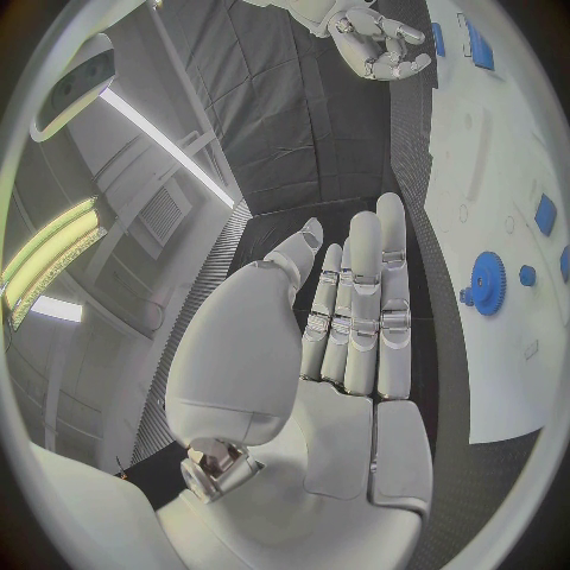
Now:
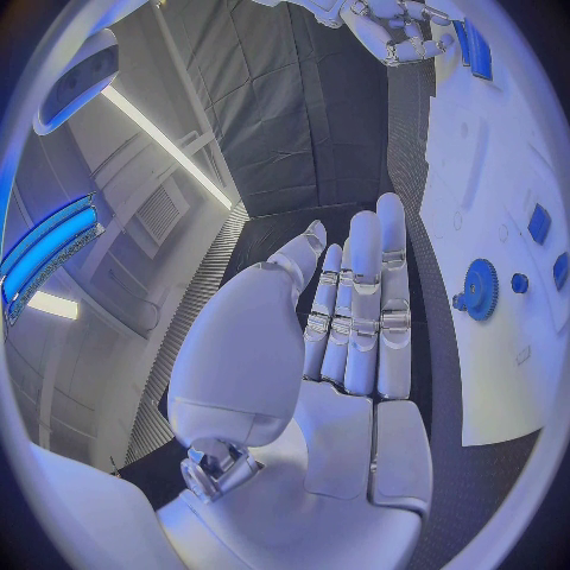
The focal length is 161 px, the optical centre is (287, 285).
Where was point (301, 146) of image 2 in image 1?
[302, 142]
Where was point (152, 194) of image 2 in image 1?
[154, 195]
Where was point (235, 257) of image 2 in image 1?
[238, 255]
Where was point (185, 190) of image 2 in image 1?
[187, 190]
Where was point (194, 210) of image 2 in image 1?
[196, 210]
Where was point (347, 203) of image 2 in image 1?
[350, 199]
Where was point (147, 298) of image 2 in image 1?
[152, 299]
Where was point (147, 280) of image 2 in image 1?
[151, 281]
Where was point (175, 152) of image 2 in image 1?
[176, 153]
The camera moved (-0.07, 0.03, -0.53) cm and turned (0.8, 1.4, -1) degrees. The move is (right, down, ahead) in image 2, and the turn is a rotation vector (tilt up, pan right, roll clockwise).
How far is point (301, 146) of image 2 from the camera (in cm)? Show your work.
Match in image 1: (302, 142)
Lens distortion: too large to triangulate
Estimated depth ≈ 101.9 cm
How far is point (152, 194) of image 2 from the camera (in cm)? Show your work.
Match in image 1: (154, 195)
Lens distortion: too large to triangulate
Estimated depth ≈ 134.4 cm
